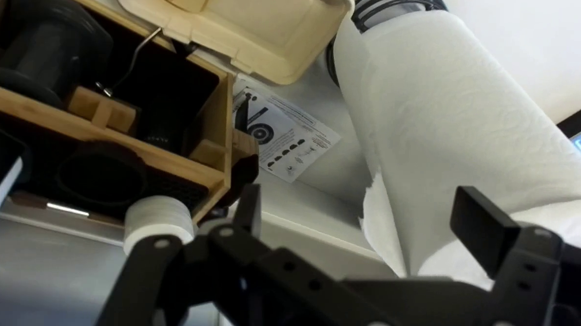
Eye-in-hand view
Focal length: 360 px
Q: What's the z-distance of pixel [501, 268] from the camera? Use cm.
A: 9.2
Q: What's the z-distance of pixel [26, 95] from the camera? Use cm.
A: 29.0
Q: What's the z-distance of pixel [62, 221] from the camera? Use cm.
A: 36.2
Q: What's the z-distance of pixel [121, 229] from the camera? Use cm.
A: 39.7
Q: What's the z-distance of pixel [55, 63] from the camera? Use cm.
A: 33.4
